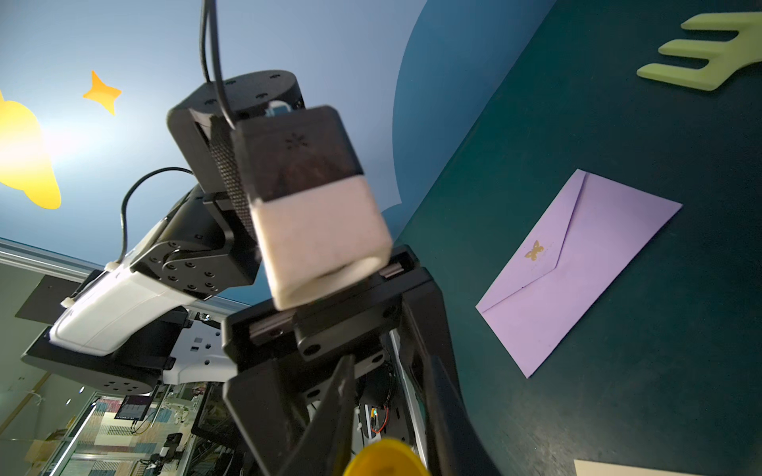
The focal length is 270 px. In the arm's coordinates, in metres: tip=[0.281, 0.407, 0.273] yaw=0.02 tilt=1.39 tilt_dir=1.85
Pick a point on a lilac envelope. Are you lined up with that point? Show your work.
Lilac envelope: at (601, 219)
Spot straight below the gripper: (667, 451)
Offset right in the image ≈ 0.058 m (measured in the arm's xy plane; from this camera angle, the point appears left of the landing spot)
Offset up in the image ≈ 0.185 m
Image right, in the arm's axes = (cos(yaw), sin(yaw)) = (cos(0.02), sin(0.02)) = (1.000, 0.020)
Image up, in the arm's axes = (-sin(yaw), cos(yaw)) = (-0.020, 1.000)
Move = offset right × image right + offset up × image up = 0.058 × (1.000, 0.020) + 0.185 × (-0.020, 1.000) = (0.054, 0.186) m
New position = tip + move = (0.281, 0.407) + (0.054, 0.186) = (0.335, 0.593) m
Length of the move = √(0.054² + 0.186²) = 0.194 m
Lined up (within 0.02 m)? 0.194 ≥ 0.02, so no
